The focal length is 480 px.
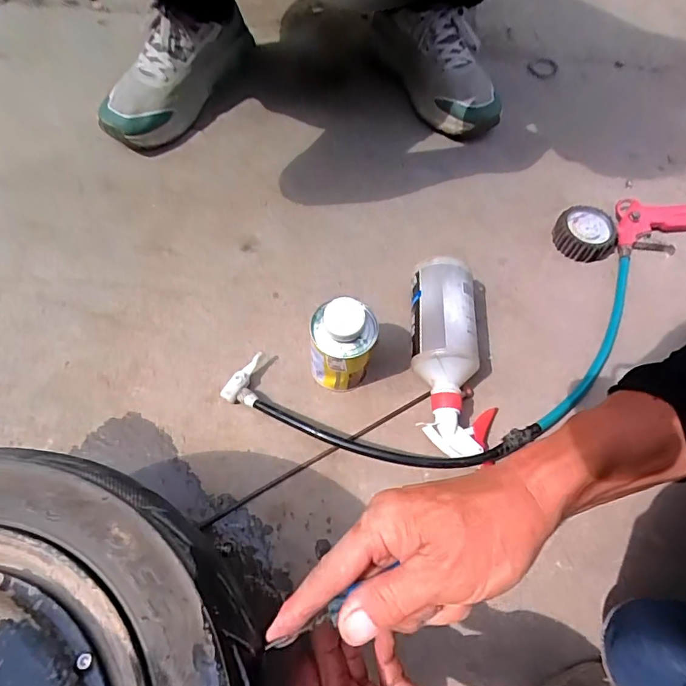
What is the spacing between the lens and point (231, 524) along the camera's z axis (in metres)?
0.457

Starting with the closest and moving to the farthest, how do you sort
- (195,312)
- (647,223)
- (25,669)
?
(25,669) < (195,312) < (647,223)

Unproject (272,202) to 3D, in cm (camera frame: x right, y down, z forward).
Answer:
(-9.2, -18.2, 62.5)

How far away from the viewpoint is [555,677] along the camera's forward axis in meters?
0.409

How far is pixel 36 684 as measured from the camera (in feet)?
0.747

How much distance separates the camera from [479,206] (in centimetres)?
64.8

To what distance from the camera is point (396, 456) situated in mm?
459

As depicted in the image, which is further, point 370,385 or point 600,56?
point 600,56

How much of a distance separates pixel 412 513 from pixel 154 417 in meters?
0.333

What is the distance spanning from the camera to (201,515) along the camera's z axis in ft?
1.512

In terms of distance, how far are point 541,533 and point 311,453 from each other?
273 mm

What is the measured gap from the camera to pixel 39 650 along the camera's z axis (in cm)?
23.7

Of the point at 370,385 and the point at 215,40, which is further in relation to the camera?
the point at 215,40

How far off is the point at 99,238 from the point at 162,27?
266 millimetres

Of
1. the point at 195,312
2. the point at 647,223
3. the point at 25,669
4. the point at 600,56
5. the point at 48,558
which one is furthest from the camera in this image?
the point at 600,56

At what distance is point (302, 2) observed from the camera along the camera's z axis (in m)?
0.778

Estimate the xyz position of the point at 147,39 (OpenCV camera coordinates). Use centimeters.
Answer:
(-24.5, -38.0, 60.4)

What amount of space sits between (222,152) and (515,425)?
0.516m

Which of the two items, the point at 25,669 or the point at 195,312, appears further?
the point at 195,312

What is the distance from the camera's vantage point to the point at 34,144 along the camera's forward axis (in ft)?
2.055

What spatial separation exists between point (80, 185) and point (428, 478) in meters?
0.553

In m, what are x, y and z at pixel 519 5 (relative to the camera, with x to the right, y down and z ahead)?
(0.317, -0.603, 0.865)

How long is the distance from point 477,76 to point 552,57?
0.184 metres
